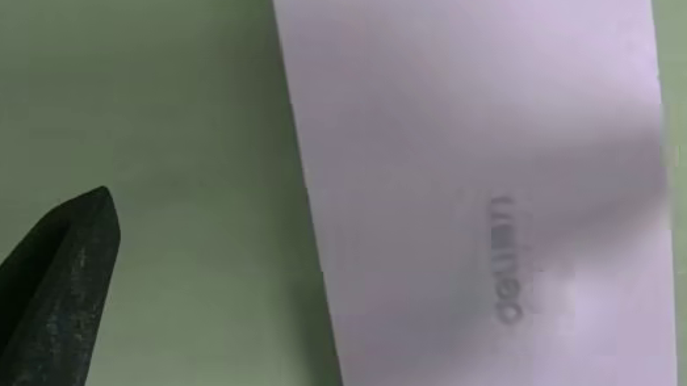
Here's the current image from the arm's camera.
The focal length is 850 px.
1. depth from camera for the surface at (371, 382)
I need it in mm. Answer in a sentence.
The distance from the camera to the surface at (371, 382) is 147 mm.
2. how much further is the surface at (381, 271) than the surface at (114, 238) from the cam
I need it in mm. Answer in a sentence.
Seen from the camera, the surface at (381, 271) lies further off than the surface at (114, 238) by about 20 mm.
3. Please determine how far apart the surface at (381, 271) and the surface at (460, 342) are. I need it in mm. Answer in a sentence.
The real-world distance between the surface at (381, 271) and the surface at (460, 342) is approximately 19 mm.
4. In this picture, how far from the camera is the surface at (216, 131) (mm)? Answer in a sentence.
Looking through the camera, the surface at (216, 131) is about 167 mm away.
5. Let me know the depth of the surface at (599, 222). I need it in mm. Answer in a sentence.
From the viewpoint of this photo, the surface at (599, 222) is 141 mm away.
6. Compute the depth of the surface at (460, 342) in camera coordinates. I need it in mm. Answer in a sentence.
The surface at (460, 342) is at a depth of 145 mm.
